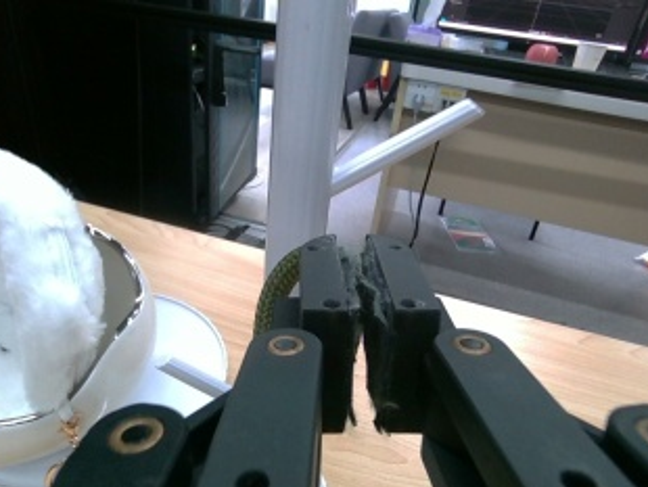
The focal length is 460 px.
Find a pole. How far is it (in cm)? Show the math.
Pixel: (306, 116)
Endpoints: (272, 134), (335, 138)
Span in pixels = √((335 − 272)² + (138 − 134)²) = 63 px
Actual span ≈ 1.8 cm
Distance from the camera = focal length × actual span / span in pixels = 460 × 1.8 / 63 = 13.1 cm
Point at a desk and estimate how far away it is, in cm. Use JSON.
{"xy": [605, 178], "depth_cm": 130.9}
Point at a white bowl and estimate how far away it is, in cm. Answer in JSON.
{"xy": [30, 429], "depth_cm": 19.7}
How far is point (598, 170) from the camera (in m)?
1.304
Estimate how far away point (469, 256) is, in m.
1.844
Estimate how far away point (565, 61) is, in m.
1.273
